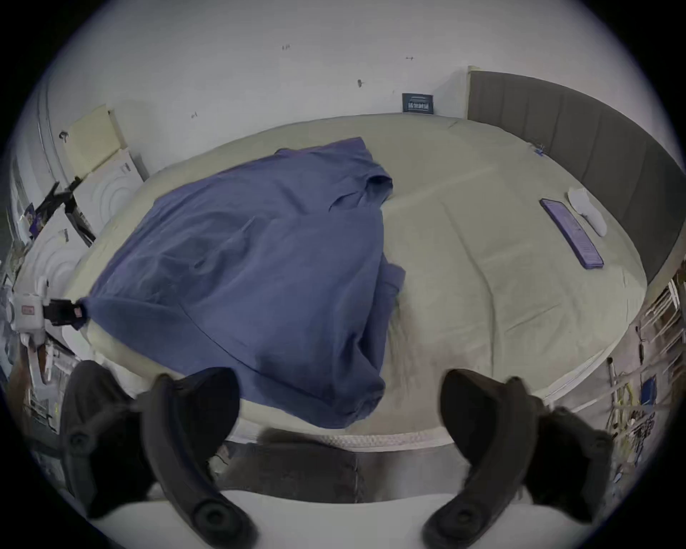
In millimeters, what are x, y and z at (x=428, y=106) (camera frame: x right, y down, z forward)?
(468, -919, 792)

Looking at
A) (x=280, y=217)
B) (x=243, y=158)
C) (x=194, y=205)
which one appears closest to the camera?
(x=280, y=217)

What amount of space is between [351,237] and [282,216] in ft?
0.318

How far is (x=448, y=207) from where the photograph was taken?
0.785 ft

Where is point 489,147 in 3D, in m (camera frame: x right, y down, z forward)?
(0.389, -0.339, 0.378)

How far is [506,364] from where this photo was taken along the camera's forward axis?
120 millimetres

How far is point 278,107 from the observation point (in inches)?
31.86

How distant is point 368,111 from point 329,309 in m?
1.122

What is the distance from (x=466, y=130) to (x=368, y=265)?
2.278 ft

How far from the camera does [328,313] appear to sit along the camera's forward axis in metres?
0.197

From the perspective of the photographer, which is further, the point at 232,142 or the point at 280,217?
the point at 232,142

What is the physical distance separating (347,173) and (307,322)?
0.240m

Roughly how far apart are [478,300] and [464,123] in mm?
863

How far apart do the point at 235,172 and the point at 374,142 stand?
0.335 metres

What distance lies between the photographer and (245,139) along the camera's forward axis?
778 millimetres

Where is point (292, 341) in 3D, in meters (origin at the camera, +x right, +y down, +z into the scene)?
(-0.048, 0.064, 0.185)

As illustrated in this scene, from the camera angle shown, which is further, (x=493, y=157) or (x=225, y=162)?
(x=225, y=162)

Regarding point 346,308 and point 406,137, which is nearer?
point 346,308

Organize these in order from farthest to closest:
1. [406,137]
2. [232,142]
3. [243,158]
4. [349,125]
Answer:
[232,142], [349,125], [243,158], [406,137]

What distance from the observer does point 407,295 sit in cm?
17.1

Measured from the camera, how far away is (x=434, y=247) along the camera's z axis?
0.201 metres

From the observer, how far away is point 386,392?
5.13 inches

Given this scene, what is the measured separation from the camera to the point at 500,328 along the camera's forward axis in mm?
138
